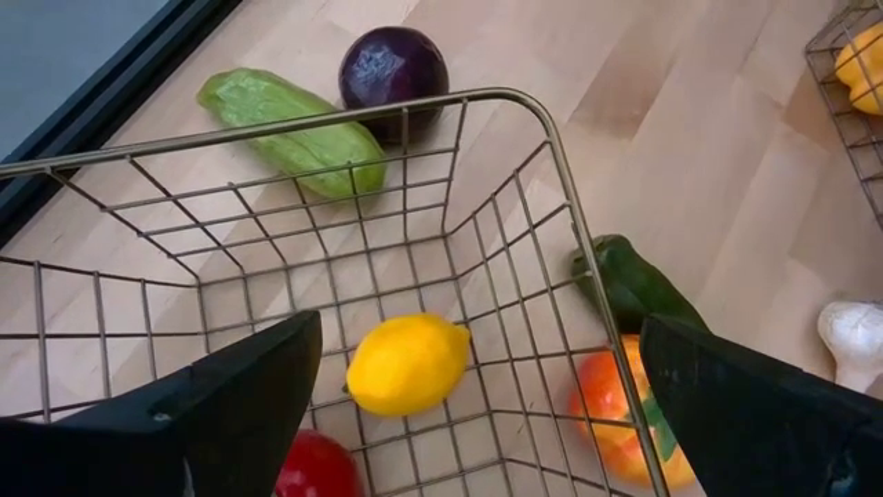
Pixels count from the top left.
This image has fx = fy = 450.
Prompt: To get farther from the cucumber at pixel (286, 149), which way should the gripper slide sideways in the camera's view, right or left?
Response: Right.

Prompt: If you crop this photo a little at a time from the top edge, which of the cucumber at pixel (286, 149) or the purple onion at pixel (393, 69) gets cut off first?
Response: The purple onion.

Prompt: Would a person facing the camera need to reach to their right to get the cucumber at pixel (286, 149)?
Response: Yes.

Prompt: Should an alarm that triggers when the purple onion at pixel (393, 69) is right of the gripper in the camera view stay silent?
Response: Yes.

